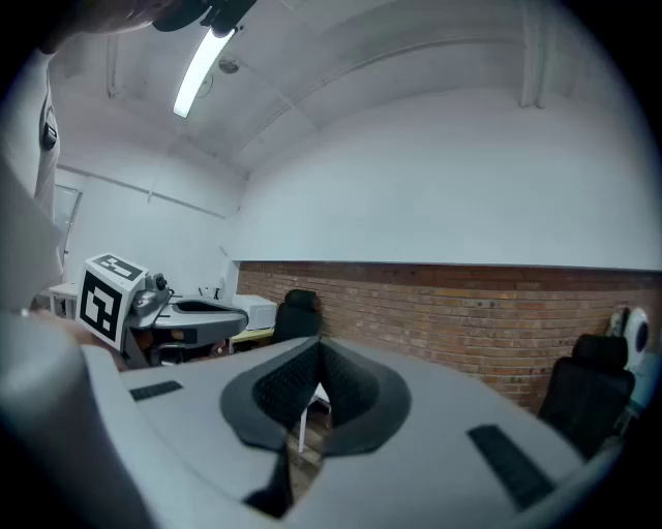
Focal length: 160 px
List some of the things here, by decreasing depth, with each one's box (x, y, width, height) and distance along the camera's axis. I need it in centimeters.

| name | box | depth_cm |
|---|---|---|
| white printer | [232, 294, 45, 37] | 128.9 |
| black office chair | [271, 289, 51, 55] | 127.3 |

